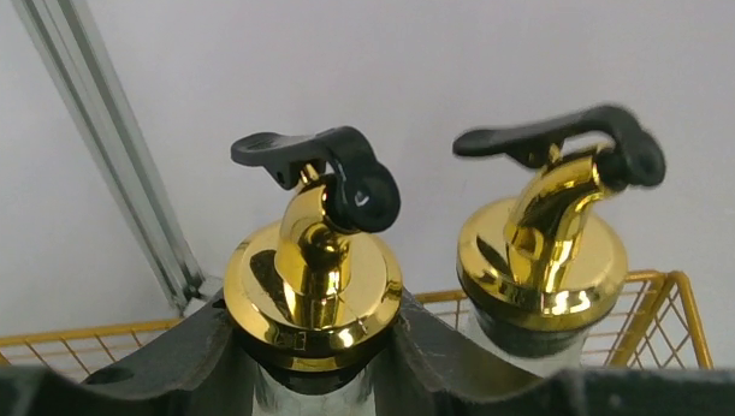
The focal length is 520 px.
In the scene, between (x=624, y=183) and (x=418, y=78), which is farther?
(x=418, y=78)

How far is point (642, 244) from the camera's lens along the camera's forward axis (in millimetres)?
325

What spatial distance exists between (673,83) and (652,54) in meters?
0.02

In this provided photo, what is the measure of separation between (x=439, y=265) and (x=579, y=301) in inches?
11.31

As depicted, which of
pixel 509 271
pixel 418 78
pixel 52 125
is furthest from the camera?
pixel 52 125

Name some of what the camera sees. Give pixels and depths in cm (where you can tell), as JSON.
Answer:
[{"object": "gold-capped glass bottle", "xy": [314, 287]}, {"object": "wire basket", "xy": [669, 293]}, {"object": "twin bottle", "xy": [537, 263], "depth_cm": 11.0}]

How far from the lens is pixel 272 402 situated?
0.395 ft

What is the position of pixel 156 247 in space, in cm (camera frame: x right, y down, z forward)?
(-19.7, 3.7, 46.8)

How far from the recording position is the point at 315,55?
30.5 centimetres

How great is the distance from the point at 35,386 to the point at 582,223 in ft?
0.32

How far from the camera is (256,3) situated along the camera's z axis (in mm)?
292

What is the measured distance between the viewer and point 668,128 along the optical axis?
27.2 centimetres

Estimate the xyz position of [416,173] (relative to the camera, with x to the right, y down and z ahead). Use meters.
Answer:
(0.031, -0.022, 0.343)

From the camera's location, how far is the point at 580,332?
11.6 centimetres

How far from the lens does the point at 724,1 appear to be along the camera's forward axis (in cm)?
22.8

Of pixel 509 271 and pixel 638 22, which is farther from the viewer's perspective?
pixel 638 22

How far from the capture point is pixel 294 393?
115mm

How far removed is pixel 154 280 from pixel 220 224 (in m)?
0.11
